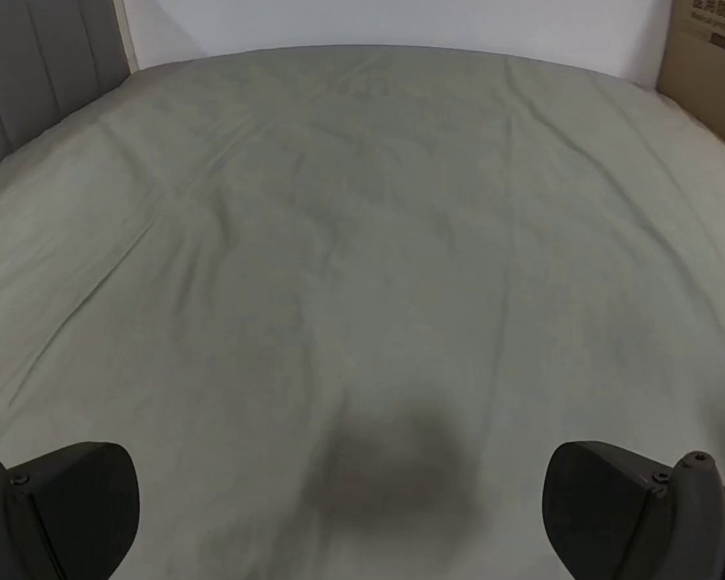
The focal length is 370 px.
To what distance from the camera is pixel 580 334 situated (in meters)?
0.180

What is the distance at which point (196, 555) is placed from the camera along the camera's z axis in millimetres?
108

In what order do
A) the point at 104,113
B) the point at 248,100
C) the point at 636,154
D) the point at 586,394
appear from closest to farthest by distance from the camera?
the point at 586,394, the point at 636,154, the point at 248,100, the point at 104,113

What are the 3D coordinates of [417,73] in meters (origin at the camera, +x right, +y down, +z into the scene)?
(0.097, -0.359, 0.544)

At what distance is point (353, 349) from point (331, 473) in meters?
0.061

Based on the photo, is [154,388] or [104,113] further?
[104,113]

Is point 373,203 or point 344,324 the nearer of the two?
point 344,324

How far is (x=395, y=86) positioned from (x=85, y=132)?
1.604 ft

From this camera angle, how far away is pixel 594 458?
69 millimetres

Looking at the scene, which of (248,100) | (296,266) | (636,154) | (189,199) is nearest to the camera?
(296,266)

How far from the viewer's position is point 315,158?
318mm

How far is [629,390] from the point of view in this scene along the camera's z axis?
15.4cm

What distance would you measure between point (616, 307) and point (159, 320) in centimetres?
26.8

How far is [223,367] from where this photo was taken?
169 millimetres

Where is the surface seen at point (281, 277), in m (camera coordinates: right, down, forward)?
(-0.047, -0.007, 0.212)

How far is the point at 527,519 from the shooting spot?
0.389ft

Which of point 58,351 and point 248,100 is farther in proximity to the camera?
point 248,100

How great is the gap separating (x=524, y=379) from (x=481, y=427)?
1.34 inches

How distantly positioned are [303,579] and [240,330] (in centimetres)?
12.2

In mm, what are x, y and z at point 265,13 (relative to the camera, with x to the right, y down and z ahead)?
(-233, -681, 721)

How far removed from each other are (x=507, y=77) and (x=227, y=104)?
1.558ft

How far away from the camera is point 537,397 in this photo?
157mm

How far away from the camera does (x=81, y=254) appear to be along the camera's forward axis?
22.9 cm
